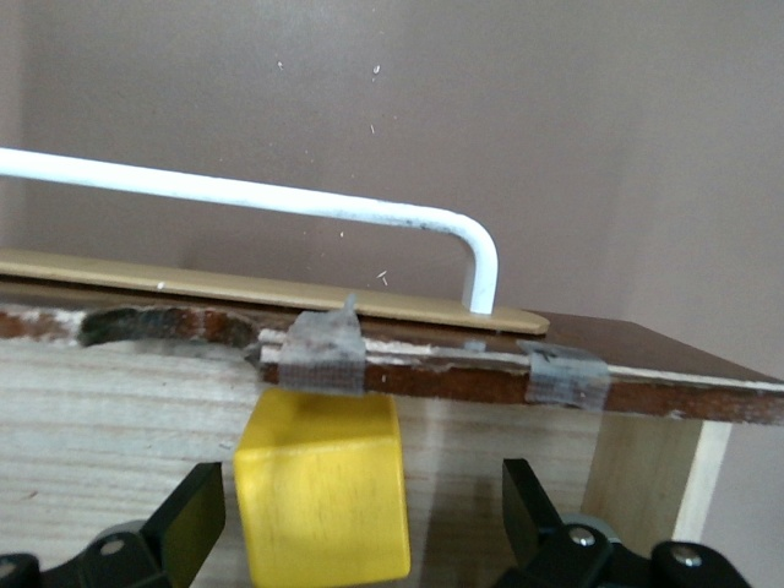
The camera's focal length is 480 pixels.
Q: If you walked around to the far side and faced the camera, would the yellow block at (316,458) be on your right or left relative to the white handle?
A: left
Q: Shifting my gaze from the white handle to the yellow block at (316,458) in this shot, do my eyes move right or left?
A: right
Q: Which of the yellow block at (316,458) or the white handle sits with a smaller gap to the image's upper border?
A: the white handle
